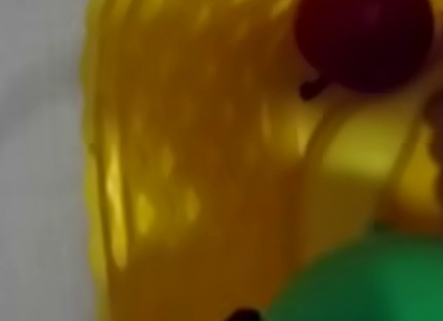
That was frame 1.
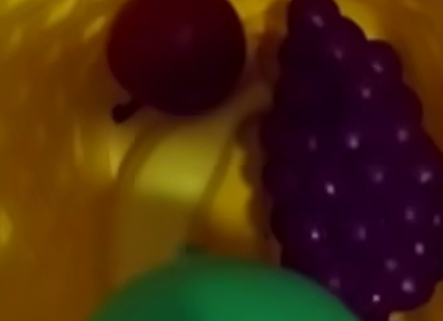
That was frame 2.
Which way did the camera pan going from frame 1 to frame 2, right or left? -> right
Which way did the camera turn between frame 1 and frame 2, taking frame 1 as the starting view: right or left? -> right
